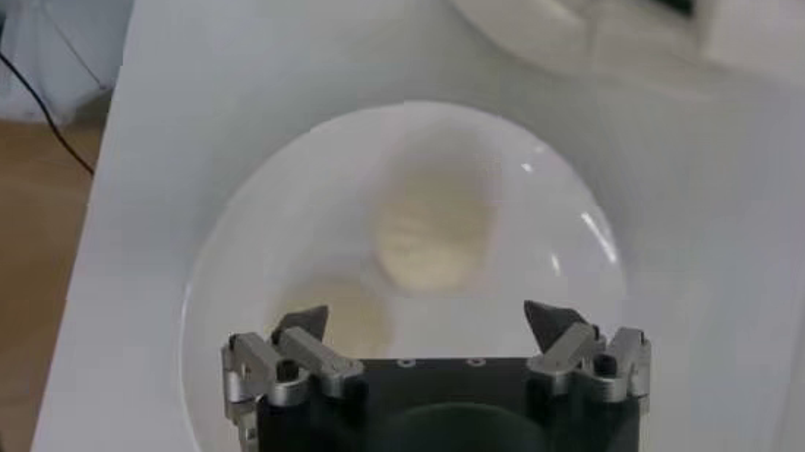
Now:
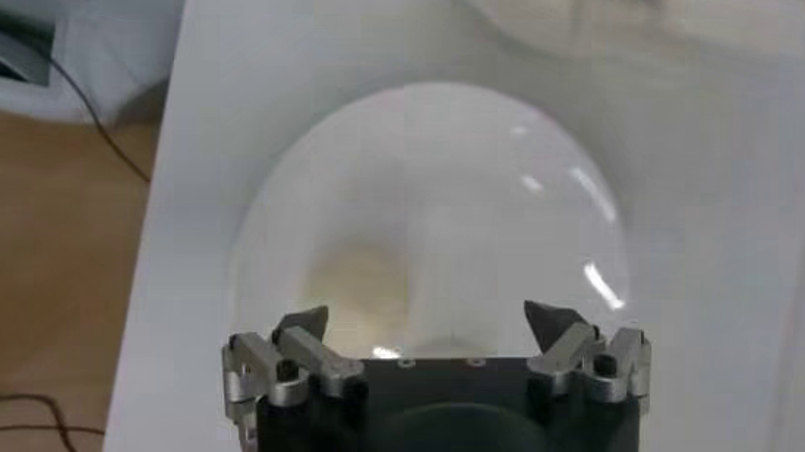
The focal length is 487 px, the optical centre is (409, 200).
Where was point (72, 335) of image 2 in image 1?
[15, 351]
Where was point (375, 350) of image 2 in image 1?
hidden
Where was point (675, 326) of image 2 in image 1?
[671, 368]
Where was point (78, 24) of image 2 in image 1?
[31, 16]
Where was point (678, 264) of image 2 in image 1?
[675, 301]
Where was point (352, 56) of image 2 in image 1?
[333, 67]
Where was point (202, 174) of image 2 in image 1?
[157, 196]
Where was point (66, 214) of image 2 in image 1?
[14, 220]
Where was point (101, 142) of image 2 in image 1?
[55, 143]
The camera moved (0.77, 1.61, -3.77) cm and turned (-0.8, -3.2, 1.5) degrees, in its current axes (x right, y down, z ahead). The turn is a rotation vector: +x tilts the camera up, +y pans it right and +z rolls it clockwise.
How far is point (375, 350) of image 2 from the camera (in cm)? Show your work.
Match in image 1: hidden, so can't triangulate
Depth by eye ≈ 37.8 cm
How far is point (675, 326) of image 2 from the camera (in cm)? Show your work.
Match in image 1: (671, 368)
Lens distortion: small
Corrected for the turn = (671, 368) rotated by (0.8, 3.2, -1.5) degrees = (710, 358)
Parallax in x = 710 − 675 = 35 px
Pixels from centre = 710 − 409 = 301 px
Depth = (focal length × move right − pixels from centre × move ahead) ÷ parallax = (487 × 0.77 − 301 × (-3.77)) ÷ 35 = (374.99 − (-1134.77)) ÷ 35 = 1509.76 ÷ 35 = 43.1 cm
